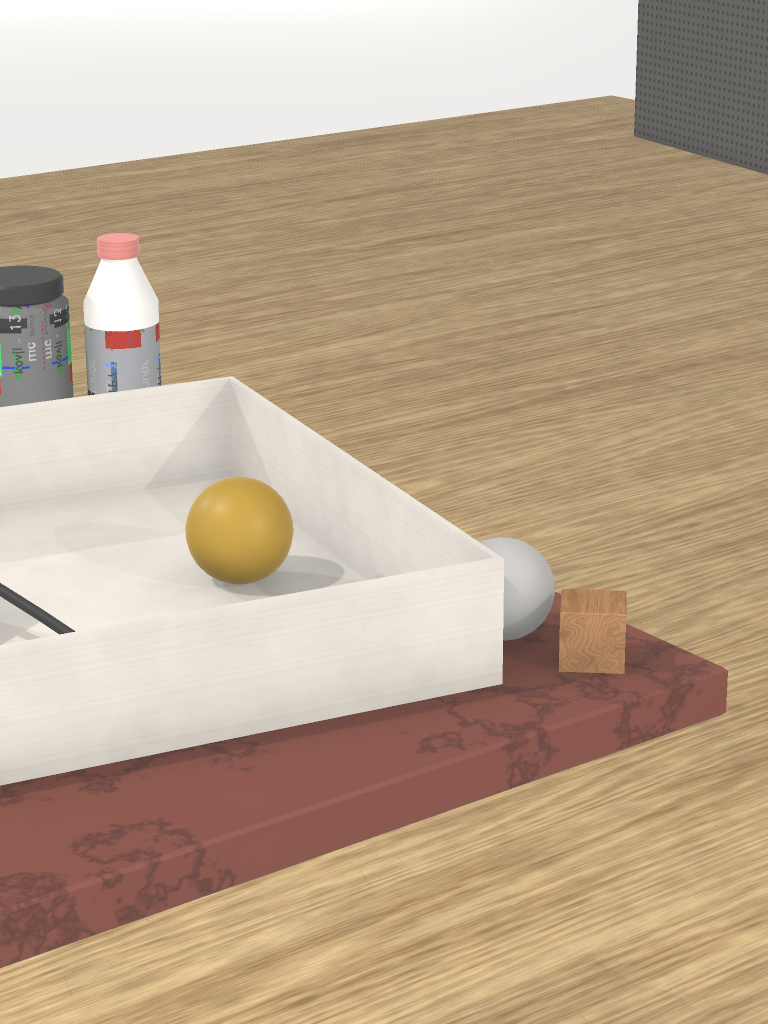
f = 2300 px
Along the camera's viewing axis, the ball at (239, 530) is 1.39 meters out.
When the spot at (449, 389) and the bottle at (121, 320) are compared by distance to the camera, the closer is the bottle at (121, 320).
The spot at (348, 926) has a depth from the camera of 2.49 meters.
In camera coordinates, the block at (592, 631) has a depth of 1.29 meters.
